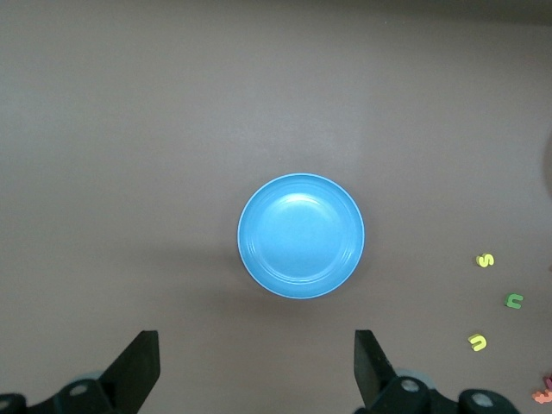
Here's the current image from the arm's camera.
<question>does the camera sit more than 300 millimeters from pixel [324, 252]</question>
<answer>yes</answer>
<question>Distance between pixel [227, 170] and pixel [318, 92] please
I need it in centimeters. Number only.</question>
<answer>19</answer>
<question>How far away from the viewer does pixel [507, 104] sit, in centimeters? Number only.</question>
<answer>54</answer>
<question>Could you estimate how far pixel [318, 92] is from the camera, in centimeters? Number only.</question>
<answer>53</answer>
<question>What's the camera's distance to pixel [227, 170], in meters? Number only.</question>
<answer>0.54</answer>
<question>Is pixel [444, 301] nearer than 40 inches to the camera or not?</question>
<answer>yes</answer>
